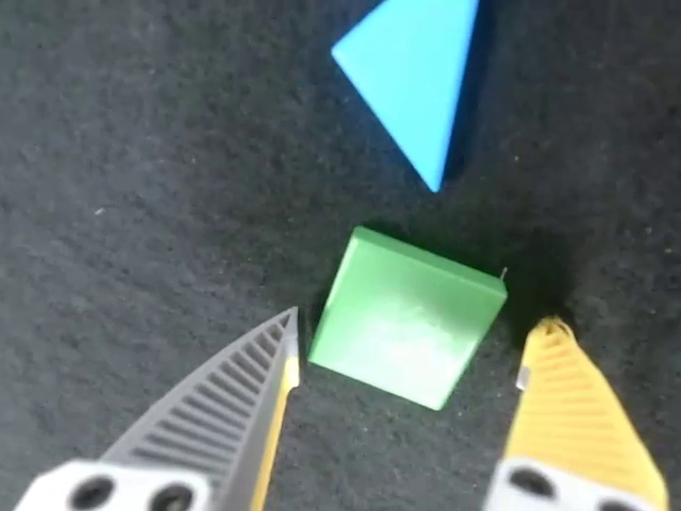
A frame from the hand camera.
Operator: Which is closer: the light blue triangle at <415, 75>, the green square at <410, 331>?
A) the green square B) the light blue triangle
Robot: B
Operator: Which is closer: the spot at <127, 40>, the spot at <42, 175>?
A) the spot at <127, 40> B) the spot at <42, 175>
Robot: A
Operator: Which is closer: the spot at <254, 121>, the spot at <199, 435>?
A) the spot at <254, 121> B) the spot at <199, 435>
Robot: B
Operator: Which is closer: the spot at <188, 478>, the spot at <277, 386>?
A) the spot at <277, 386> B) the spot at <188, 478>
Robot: B
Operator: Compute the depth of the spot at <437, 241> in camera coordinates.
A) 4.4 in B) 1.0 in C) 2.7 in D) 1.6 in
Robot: A
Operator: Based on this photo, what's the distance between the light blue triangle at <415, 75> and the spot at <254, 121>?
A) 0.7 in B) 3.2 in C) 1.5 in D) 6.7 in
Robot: C
